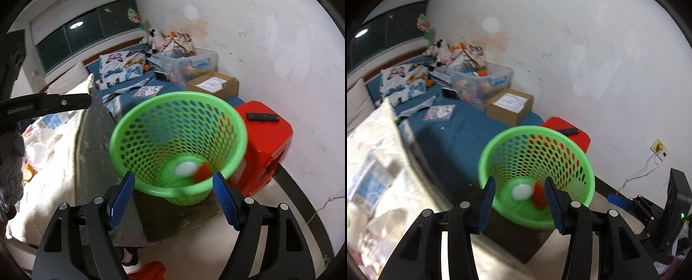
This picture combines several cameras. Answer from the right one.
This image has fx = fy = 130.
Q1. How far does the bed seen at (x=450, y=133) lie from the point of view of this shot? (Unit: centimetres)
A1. about 66.3 centimetres

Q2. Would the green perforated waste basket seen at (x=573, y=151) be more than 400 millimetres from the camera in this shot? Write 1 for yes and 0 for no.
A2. 0

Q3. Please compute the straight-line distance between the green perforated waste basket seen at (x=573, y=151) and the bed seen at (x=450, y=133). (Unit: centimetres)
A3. about 62.1 centimetres

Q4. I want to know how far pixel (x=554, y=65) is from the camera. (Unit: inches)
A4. about 25.6 inches

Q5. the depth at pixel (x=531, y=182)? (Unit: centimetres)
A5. about 50.4 centimetres

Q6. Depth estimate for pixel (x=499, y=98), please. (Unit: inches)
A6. about 33.3 inches

